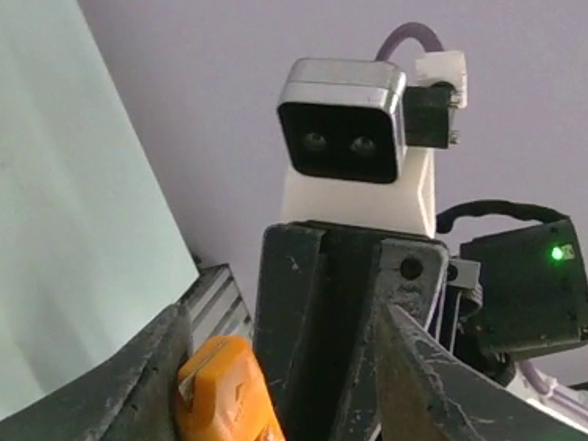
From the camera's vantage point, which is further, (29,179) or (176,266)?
(176,266)

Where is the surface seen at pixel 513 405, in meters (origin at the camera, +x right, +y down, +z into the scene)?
(0.029, 0.025, 0.090)

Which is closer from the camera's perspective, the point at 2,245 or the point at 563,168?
the point at 2,245

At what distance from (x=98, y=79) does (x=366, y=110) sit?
548 mm

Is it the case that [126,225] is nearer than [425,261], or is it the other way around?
[425,261]

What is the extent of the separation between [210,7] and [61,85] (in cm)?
18.3

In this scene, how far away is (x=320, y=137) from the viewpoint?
24.1 centimetres

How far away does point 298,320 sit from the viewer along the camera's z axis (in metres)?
0.227

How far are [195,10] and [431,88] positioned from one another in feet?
1.812

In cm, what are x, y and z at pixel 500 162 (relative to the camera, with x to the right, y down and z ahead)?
(21.7, -6.1, 70.9)

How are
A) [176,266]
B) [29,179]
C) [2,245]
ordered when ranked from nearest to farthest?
1. [2,245]
2. [29,179]
3. [176,266]

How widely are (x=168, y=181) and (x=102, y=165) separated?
14.1 cm

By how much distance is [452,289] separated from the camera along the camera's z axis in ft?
0.798

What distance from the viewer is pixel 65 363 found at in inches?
22.22

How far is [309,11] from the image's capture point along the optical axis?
703 mm

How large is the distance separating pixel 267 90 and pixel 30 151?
268 millimetres

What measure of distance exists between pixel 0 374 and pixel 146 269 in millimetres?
224

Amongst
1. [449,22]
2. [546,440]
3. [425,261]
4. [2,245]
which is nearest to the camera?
[546,440]

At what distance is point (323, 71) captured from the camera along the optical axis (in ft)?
0.766

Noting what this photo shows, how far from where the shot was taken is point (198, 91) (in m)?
0.766

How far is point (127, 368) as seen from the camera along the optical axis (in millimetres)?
104

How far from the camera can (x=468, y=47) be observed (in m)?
0.676

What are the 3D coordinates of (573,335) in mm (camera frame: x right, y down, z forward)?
(125, 51, 300)
